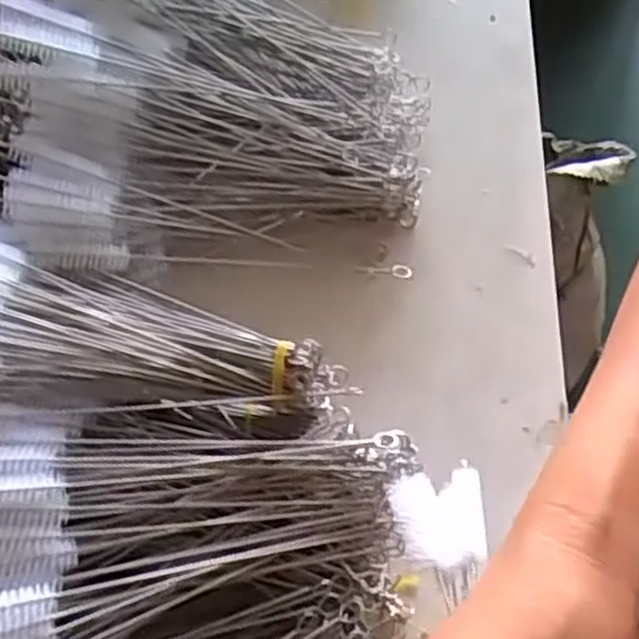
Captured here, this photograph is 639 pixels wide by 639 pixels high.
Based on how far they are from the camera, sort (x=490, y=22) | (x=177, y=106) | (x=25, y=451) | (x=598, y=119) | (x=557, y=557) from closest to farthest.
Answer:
(x=557, y=557), (x=25, y=451), (x=177, y=106), (x=490, y=22), (x=598, y=119)

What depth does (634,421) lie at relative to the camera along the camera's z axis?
0.27 meters

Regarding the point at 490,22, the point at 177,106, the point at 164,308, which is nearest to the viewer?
the point at 164,308

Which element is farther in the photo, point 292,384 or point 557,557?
point 292,384

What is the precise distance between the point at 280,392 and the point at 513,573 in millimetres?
166

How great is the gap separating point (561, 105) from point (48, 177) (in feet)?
4.19

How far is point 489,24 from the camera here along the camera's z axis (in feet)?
1.84

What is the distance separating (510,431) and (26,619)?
23.6 centimetres

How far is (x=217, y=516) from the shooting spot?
361mm

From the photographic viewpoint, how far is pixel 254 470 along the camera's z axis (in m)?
0.37

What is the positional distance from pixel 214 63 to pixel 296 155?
0.07m

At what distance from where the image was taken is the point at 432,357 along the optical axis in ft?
1.48

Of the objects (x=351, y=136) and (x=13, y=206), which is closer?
(x=13, y=206)

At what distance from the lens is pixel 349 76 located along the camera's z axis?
0.51m

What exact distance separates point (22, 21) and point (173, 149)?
3.86 inches

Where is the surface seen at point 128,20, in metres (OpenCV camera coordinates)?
(-0.107, -0.171, 0.479)

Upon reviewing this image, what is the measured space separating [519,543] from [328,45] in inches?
14.29

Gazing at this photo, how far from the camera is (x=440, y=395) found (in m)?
0.44

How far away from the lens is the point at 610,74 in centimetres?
150.3

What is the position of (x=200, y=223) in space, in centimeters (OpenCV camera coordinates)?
(-6.2, -5.2, 45.2)

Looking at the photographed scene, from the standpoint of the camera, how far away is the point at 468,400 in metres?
0.44

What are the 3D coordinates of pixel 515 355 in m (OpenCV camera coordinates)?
(0.108, 0.020, 0.444)

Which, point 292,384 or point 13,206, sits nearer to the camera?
point 292,384
